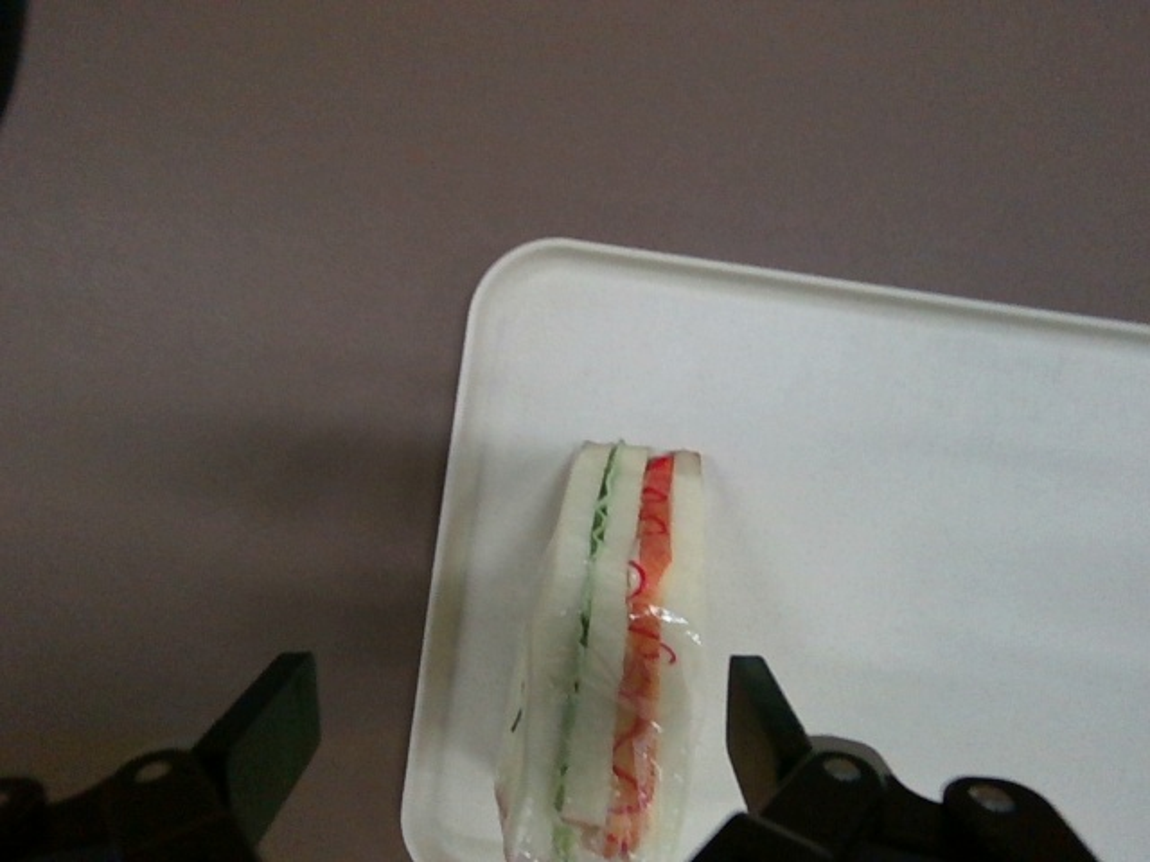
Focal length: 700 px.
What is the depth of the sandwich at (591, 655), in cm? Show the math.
Real size ≈ 5.5 cm
Endpoints: (525, 645), (703, 672)
Apparent size = √((703 - 525)² + (672 - 645)²) = 180 px
Distance from the camera = focal length × real size / apparent size = 700 × 5.5 / 180 = 21.4 cm
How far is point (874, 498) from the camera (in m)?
0.28
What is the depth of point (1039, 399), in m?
0.27
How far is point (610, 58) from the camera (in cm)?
27.2
